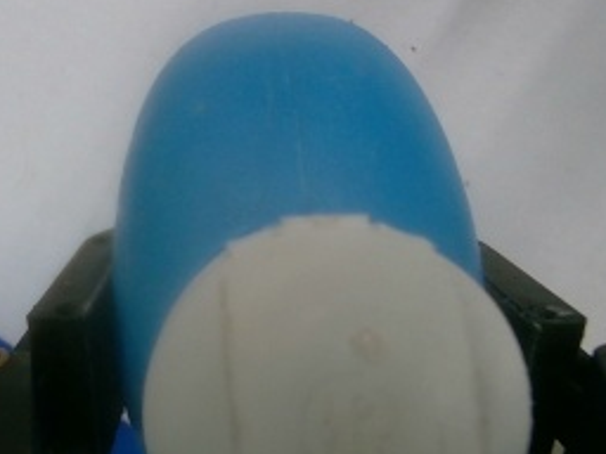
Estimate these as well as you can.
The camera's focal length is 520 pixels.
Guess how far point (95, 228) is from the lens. The camera sees point (95, 228) at a depth of 0.313 m.
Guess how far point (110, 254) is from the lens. The camera sees point (110, 254) at a depth of 0.089 m.
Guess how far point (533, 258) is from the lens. The camera sees point (533, 258) at a depth of 0.316 m.
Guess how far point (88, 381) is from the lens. The camera sees point (88, 381) at a depth of 0.071 m.
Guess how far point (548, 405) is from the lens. The camera sees point (548, 405) at a depth of 0.082 m.
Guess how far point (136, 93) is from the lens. The camera sees point (136, 93) at a depth of 0.307 m.
